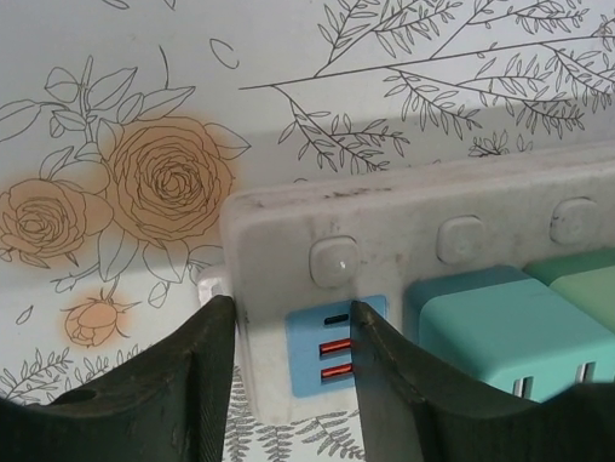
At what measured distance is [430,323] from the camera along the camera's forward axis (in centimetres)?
14.2

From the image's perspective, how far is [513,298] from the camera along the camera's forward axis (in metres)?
0.143

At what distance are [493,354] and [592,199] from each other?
0.245ft

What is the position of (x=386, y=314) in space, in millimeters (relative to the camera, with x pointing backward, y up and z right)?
(-156, -28, 26)

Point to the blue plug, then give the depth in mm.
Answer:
(323, 344), 154 mm

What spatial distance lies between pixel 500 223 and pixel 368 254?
0.150ft

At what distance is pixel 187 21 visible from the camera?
139mm

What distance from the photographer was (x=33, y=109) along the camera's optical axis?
0.136 metres

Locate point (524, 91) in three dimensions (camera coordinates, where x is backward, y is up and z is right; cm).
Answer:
(-17.6, 5.0, 7.8)

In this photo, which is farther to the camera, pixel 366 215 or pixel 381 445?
pixel 366 215

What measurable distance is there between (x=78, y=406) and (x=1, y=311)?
11.2 centimetres

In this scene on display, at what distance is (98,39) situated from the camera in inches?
5.29

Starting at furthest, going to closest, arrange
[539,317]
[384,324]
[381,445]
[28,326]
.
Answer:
[28,326], [539,317], [384,324], [381,445]

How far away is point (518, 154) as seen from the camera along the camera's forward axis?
17.9 centimetres

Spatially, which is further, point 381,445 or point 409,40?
point 409,40

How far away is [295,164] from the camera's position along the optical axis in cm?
16.2

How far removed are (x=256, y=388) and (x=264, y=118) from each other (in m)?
0.090

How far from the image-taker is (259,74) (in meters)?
0.149
